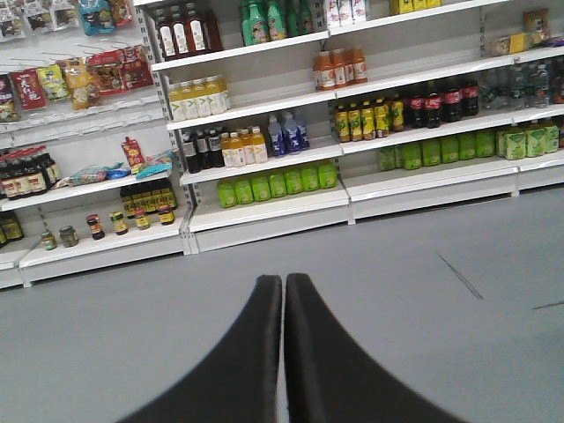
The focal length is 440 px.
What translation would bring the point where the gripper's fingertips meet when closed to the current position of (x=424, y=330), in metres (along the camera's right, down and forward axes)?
(0.483, 0.416, 1.357)

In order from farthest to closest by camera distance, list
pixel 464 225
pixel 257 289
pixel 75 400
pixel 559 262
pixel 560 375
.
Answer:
pixel 464 225 → pixel 559 262 → pixel 75 400 → pixel 560 375 → pixel 257 289

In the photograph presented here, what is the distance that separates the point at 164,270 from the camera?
7.369ft

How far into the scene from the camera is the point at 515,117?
2243 mm

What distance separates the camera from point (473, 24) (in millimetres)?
2385

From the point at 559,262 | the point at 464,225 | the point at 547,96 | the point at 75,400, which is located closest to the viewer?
the point at 75,400

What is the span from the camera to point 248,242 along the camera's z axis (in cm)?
237.7

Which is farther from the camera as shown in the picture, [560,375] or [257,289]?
[560,375]

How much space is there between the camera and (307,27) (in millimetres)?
2320

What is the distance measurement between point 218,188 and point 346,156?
0.784m

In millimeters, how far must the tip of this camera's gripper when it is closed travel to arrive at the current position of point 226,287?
1910

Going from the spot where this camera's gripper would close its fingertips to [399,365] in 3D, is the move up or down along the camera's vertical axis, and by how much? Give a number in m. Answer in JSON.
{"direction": "down", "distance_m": 0.483}

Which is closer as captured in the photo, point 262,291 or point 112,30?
point 262,291

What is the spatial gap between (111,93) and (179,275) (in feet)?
3.583

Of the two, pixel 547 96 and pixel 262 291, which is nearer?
pixel 262 291

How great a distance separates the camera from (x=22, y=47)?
232.6 centimetres

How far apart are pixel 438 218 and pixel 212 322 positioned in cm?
124.3

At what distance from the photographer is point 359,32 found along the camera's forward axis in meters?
2.362

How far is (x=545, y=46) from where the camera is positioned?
7.410 ft

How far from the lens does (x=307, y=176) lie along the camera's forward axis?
245.8 cm

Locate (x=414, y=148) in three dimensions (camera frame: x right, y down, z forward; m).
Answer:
(0.753, -0.285, 2.461)

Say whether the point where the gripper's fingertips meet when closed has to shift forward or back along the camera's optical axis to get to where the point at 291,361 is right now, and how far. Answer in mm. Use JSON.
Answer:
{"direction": "back", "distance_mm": 22}

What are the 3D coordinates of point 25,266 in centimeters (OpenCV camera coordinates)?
(-135.2, 35.9, 233.4)

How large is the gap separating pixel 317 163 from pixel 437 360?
1344 millimetres

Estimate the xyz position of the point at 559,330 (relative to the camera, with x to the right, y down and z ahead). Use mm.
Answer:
(864, 411, 1364)

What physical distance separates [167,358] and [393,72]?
187.2cm

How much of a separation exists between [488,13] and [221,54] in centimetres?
146.2
